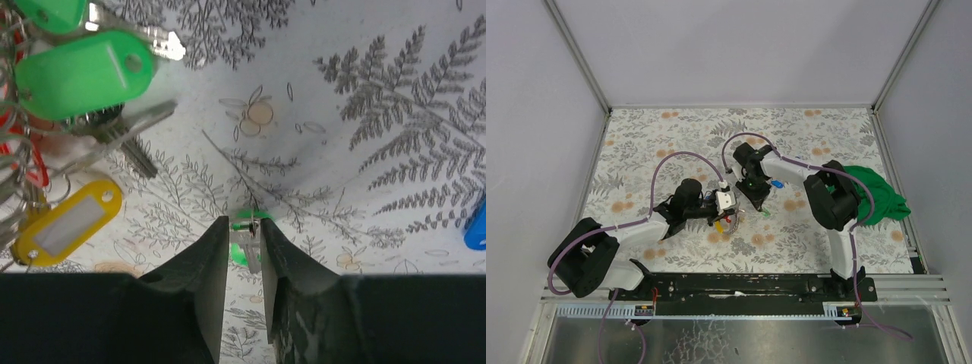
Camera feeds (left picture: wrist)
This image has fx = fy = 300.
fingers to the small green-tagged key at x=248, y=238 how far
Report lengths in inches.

0.6

